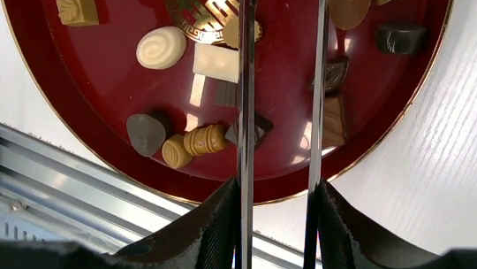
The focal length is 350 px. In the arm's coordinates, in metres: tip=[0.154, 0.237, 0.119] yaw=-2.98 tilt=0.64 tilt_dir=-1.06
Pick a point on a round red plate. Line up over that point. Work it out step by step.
Round red plate: pixel (85, 68)
Going straight down, the gripper lands at: (317, 131)
Error right in the picture ≈ -0.185 m
Error up in the picture ≈ 0.041 m
Picture right, in the arm's axes = (cos(yaw), sin(yaw)) = (cos(-2.98), sin(-2.98)) = (-0.987, -0.161)
Picture up, in the arm's axes = (-sin(yaw), cos(yaw)) = (0.161, -0.987)
Move = error right × picture right + error up × picture up = -0.185 × (-0.987, -0.161) + 0.041 × (0.161, -0.987) = (0.189, -0.011) m
Target = tip + move = (0.154, 0.237) + (0.189, -0.011) = (0.343, 0.226) m
Length of the move = √(0.189² + (-0.011)²) = 0.189 m
Lined up to begin with (within 0.02 m)? 0.189 ≥ 0.02, so no
